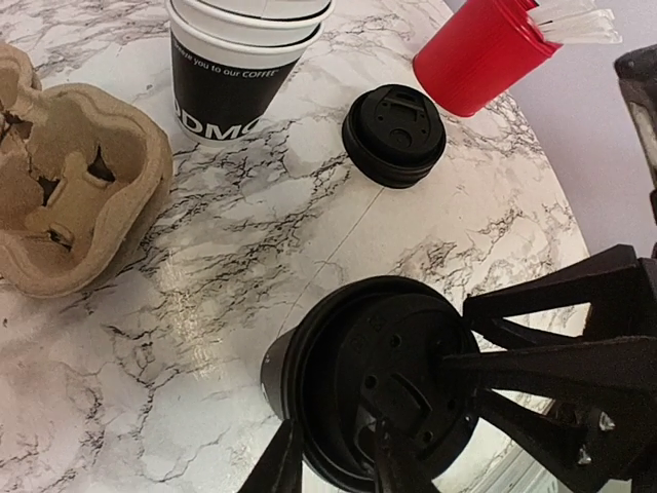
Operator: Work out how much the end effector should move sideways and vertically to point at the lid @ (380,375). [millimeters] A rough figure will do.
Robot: 14 to the right; 4 up
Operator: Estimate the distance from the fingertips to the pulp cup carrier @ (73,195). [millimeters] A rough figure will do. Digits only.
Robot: 191
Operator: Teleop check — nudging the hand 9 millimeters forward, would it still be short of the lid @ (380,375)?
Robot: yes
